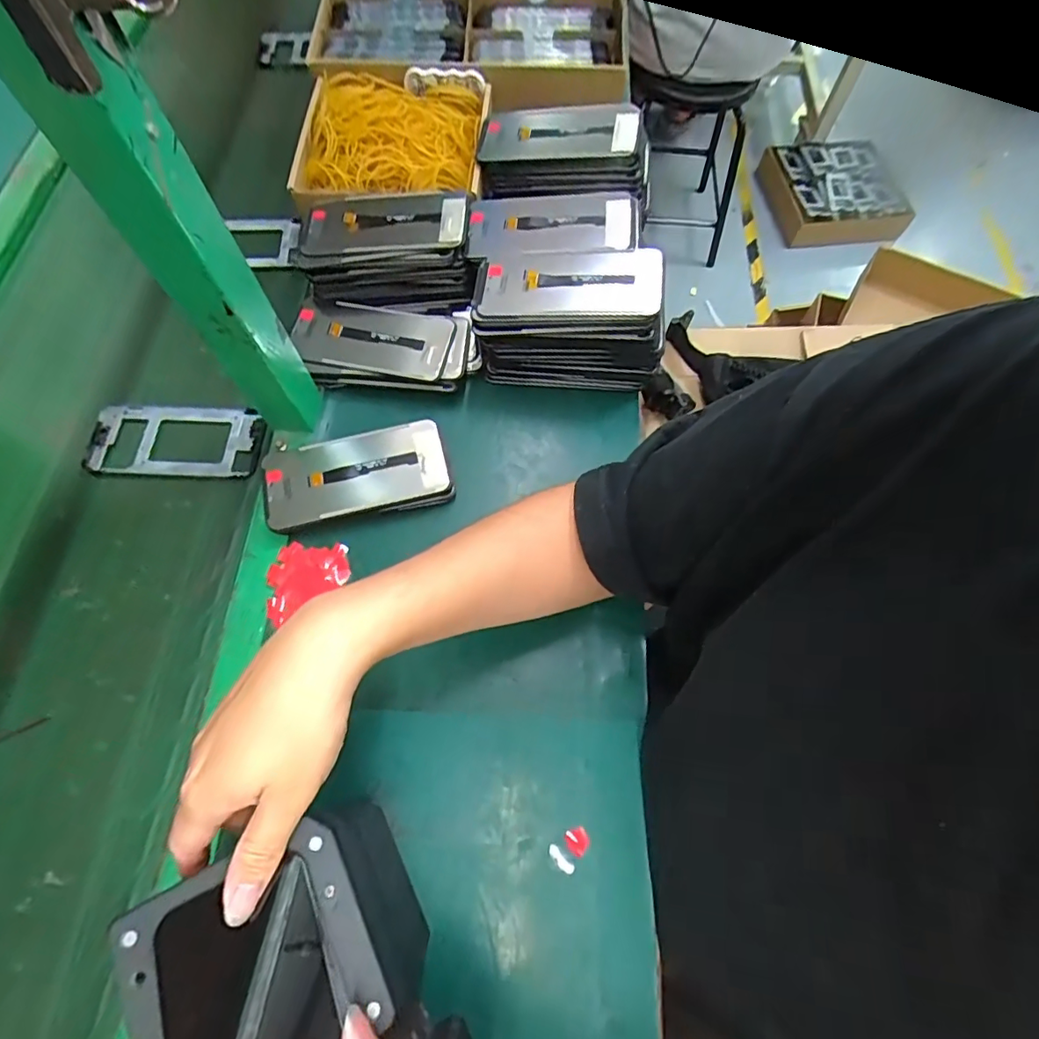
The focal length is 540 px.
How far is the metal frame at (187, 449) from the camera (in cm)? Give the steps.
Edge pixels: (90, 440), (263, 444)
True size: about 16.4 cm
Size in the image = sqrt((263 - 90)^2 + (444 - 440)^2) = 173 px
Distance = focal length * true size / size in the image = 540 * 16.4 / 173 = 51.2 cm
